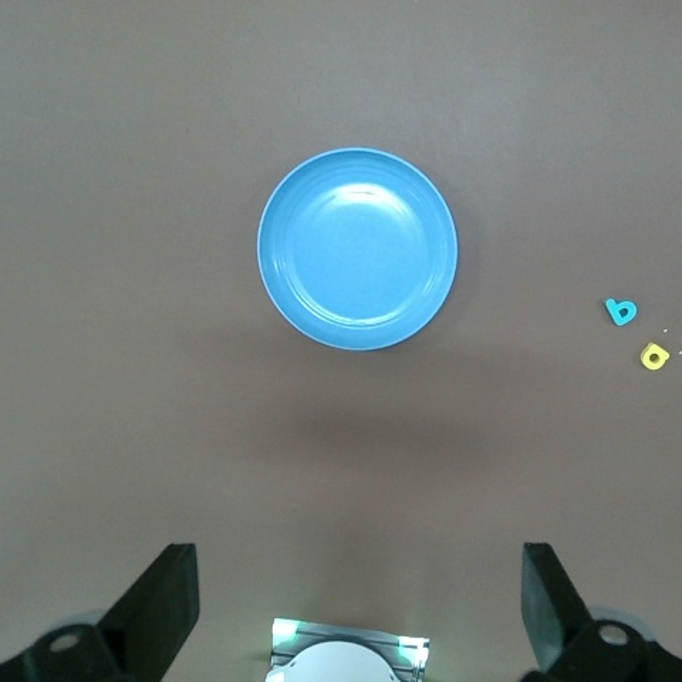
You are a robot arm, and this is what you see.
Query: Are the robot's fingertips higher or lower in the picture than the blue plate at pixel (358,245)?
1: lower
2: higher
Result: 1
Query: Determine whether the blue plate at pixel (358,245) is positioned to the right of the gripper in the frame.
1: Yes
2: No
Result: 2
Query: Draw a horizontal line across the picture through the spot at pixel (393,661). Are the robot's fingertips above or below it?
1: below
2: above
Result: 2
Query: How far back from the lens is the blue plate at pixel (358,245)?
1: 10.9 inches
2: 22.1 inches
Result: 2
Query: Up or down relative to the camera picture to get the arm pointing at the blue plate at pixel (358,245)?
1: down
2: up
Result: 2
